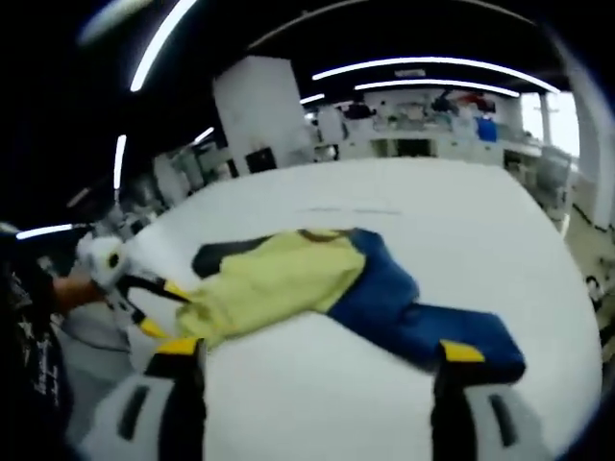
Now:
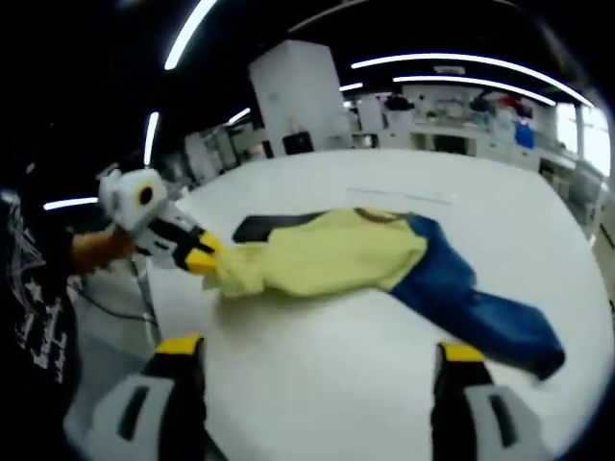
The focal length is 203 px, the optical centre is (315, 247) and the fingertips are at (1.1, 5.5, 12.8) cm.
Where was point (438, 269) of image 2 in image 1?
[374, 286]
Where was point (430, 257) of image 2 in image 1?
[367, 274]
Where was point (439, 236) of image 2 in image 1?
[379, 251]
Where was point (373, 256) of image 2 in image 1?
[313, 278]
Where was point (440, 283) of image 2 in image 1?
[375, 301]
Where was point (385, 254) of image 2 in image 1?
[323, 275]
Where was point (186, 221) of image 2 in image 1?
[149, 274]
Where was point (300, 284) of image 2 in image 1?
[244, 313]
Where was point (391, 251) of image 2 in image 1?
[328, 272]
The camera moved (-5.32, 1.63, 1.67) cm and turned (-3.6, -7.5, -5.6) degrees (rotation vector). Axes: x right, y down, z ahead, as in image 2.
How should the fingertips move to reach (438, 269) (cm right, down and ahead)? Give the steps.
Match in image 1: (374, 286)
Lens distortion: too large to triangulate
Depth ≈ 22.7 cm
Right of the camera ≈ 15.9 cm
Down from the camera ≈ 2.8 cm
Offset = (right, down, depth) - fingertips = (15.9, 2.8, 22.7) - (1.1, 5.5, 12.8) = (14.8, -2.7, 9.9) cm
Between the fingers? no
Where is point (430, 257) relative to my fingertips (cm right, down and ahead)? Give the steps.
Match in image 1: (367, 274)
Lens distortion: too large to triangulate
Depth ≈ 24.9 cm
Right of the camera ≈ 16.0 cm
Down from the camera ≈ 1.4 cm
Offset = (right, down, depth) - fingertips = (16.0, 1.4, 24.9) - (1.1, 5.5, 12.8) = (14.9, -4.1, 12.1) cm
Between the fingers? no
